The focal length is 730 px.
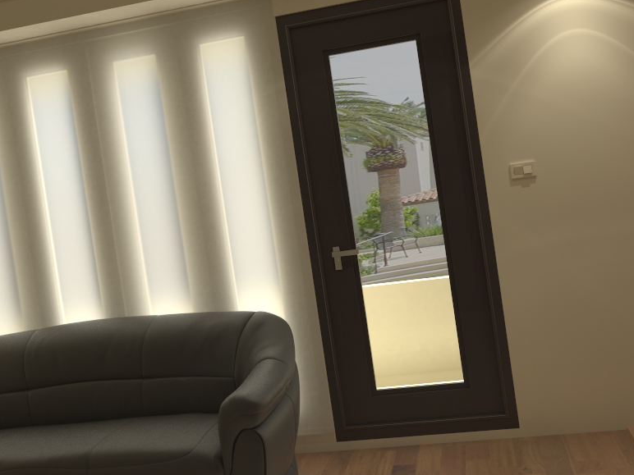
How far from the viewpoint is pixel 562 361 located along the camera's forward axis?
3.87 m

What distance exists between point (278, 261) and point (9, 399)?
1.64 meters

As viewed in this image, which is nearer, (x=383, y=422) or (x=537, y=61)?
(x=537, y=61)

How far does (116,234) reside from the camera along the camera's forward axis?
431cm

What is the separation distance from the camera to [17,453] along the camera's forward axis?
11.3ft

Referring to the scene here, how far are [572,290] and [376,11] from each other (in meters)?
1.82

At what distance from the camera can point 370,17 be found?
3.93 meters

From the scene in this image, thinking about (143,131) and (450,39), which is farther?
(143,131)

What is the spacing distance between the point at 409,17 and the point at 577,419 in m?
2.33

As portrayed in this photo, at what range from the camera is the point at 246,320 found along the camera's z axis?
3.92 m

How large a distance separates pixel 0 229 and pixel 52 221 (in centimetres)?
35

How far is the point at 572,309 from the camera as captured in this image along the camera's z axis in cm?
384

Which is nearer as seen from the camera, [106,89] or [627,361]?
[627,361]

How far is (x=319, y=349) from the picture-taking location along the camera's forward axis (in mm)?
4116

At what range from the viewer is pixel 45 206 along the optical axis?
438cm

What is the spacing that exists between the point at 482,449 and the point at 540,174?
58.2 inches

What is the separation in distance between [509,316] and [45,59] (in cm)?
305

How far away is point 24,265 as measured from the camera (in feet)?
14.6

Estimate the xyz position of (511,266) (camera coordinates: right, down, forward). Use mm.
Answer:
(1037, 153, 3881)

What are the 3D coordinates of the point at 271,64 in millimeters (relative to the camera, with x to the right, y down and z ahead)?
(-254, -966, 4026)

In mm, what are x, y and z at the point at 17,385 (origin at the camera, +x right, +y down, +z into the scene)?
(-1630, 808, 4030)
